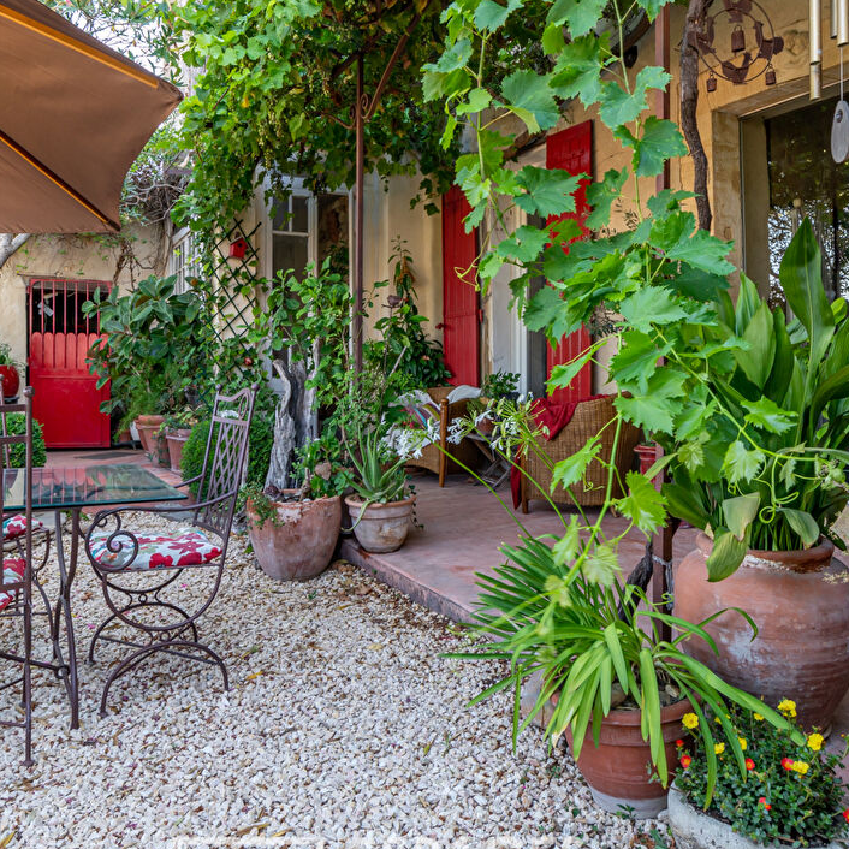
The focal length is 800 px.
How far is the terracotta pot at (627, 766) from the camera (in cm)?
178.6
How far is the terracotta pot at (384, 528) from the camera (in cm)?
380.5
